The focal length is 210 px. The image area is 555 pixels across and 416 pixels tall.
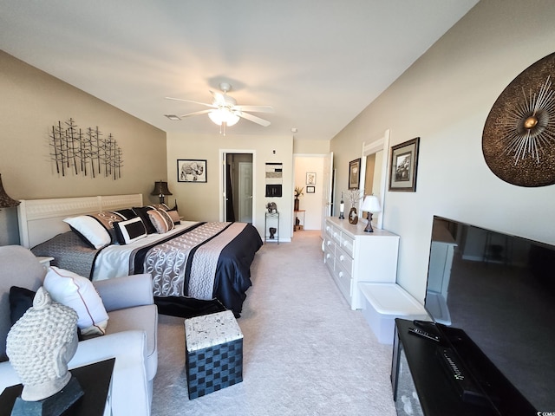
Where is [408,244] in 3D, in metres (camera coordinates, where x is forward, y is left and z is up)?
(2.09, -1.28, -0.36)

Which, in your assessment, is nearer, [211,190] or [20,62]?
[20,62]

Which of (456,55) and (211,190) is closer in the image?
(456,55)

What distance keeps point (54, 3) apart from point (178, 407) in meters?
2.73

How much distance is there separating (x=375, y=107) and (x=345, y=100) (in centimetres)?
41

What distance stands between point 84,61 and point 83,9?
2.79 feet

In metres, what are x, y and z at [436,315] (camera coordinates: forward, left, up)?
(1.25, -0.93, -0.63)

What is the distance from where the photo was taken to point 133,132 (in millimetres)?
3758

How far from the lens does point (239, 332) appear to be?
4.71 ft

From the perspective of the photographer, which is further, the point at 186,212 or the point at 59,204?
the point at 186,212

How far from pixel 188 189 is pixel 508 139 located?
16.7 feet

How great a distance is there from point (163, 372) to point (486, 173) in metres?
2.51

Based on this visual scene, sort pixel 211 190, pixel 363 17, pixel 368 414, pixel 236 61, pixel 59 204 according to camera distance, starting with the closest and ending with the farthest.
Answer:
1. pixel 368 414
2. pixel 363 17
3. pixel 236 61
4. pixel 59 204
5. pixel 211 190

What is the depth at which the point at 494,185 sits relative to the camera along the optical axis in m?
1.26

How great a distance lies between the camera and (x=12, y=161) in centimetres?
208

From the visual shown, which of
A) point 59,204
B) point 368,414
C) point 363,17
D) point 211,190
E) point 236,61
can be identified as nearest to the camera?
point 368,414

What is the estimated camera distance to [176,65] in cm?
212

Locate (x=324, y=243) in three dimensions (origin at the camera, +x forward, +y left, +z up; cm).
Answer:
(370, -82, -62)

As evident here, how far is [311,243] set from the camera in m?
5.05

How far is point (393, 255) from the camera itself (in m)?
2.22

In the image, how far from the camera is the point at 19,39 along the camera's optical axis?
70.5 inches

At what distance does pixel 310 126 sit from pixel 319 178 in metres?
2.35

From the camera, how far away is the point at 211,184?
500 centimetres
